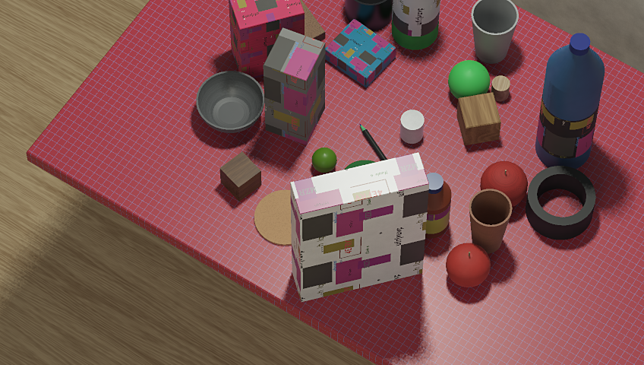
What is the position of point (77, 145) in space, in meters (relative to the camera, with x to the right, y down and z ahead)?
(-0.386, -0.058, 4.135)

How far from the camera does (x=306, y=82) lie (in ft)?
13.03

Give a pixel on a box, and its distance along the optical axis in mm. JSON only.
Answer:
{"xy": [294, 86], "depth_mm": 3994}

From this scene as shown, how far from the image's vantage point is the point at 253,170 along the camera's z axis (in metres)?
4.06

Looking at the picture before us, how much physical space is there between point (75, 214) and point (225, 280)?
0.31m

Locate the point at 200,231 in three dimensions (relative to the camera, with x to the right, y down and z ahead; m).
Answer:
(-0.189, 0.076, 4.060)

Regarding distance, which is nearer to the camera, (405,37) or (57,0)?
(405,37)

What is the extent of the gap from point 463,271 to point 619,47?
0.73 meters

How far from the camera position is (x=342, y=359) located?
4712 millimetres

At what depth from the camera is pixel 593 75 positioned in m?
3.90

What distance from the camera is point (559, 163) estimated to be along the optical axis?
13.434ft

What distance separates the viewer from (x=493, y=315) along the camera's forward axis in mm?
3990

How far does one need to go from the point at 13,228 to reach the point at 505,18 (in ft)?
3.74

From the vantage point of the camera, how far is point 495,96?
4.17m

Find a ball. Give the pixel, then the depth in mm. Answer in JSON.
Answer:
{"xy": [468, 79], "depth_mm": 4122}

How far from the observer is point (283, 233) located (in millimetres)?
4054

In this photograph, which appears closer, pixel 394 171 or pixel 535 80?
pixel 394 171

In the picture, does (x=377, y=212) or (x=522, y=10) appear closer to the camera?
(x=377, y=212)

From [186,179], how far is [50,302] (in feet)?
2.47
